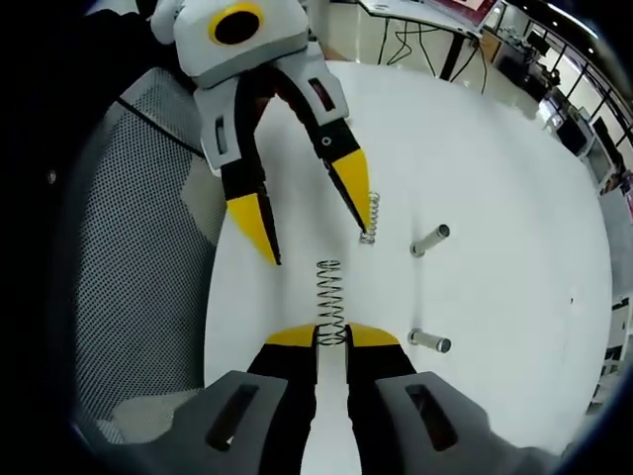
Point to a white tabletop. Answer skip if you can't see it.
(x=495, y=147)
